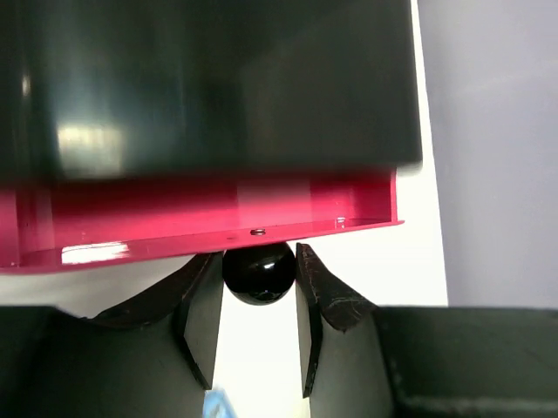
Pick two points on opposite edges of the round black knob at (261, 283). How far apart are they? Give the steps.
Real size: about 2.4 cm
Edges: (256, 246), (264, 304)
Size in pixels = sqrt((264 - 256)^2 + (304 - 246)^2) = 59 px
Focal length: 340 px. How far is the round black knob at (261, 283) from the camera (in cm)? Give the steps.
Depth = focal length * real size / size in pixels = 340 * 2.4 / 59 = 13.8 cm
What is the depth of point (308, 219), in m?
0.18
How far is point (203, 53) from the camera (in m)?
0.09
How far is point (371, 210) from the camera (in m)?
0.20
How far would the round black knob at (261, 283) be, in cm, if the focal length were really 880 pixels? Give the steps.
Depth = focal length * real size / size in pixels = 880 * 2.4 / 59 = 35.8 cm
